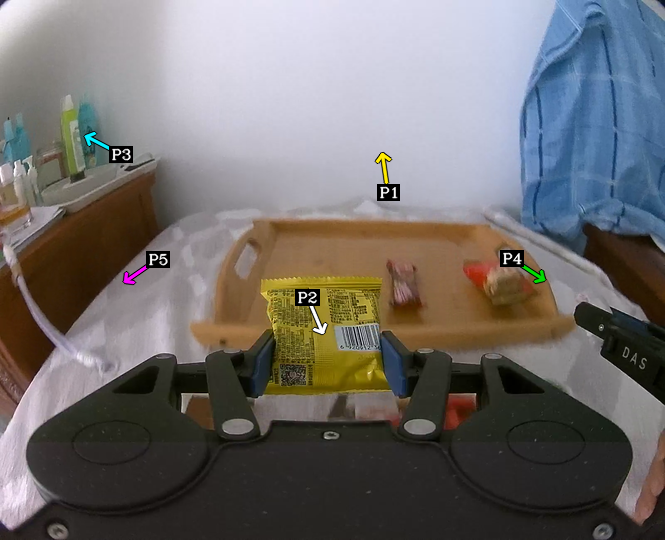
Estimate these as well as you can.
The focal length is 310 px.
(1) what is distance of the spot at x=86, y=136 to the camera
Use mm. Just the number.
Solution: 499
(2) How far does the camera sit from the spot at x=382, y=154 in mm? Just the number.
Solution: 615
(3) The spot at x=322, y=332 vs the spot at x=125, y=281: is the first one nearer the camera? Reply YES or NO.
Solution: YES
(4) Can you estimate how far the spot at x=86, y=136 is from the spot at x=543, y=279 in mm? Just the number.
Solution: 877
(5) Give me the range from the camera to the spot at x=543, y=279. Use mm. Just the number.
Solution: 292
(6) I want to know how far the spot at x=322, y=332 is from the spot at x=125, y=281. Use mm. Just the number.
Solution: 390
